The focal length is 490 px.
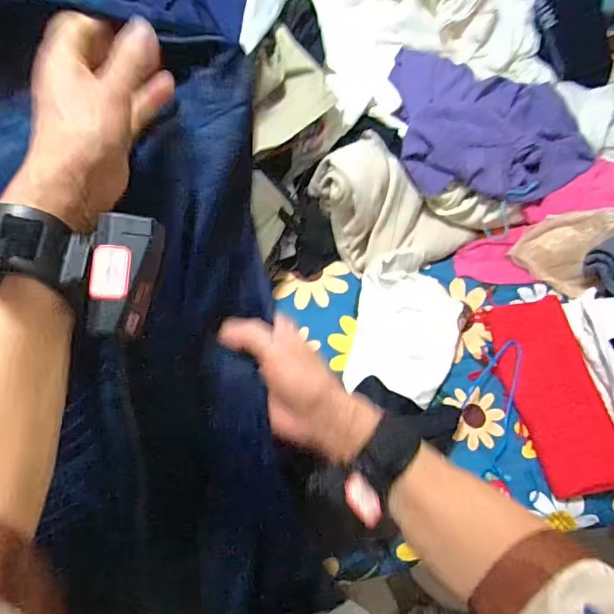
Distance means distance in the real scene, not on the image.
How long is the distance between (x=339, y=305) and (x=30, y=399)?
73.5 centimetres

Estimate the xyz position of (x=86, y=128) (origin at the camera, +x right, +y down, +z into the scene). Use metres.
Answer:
(-0.124, -0.100, 0.277)

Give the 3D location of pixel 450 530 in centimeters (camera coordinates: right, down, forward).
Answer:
(10.3, 16.0, 35.2)

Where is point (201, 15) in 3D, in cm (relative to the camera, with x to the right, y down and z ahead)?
(-15.8, -43.6, 74.5)

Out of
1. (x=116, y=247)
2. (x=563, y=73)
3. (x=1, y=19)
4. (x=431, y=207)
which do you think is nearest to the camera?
(x=116, y=247)

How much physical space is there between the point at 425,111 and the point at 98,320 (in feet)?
2.68

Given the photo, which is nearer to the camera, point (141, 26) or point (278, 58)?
point (141, 26)

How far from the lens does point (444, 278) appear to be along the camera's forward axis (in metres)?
0.97

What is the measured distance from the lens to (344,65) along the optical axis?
97.4 centimetres

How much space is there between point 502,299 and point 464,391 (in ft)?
0.65

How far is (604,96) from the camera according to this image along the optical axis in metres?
1.14

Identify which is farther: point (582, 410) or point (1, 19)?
point (582, 410)

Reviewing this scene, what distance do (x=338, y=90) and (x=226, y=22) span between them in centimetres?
26.9

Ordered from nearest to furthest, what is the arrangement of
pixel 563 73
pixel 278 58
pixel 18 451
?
pixel 18 451 < pixel 278 58 < pixel 563 73

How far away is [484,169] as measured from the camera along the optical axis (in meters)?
0.91

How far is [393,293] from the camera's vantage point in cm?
93.2

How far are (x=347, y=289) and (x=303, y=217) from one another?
0.530 feet

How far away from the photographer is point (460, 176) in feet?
3.00

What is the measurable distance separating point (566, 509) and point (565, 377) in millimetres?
225

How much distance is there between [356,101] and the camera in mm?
905

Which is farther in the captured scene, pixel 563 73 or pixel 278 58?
pixel 563 73

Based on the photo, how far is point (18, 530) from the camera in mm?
221

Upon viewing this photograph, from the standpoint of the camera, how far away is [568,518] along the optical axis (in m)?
0.81
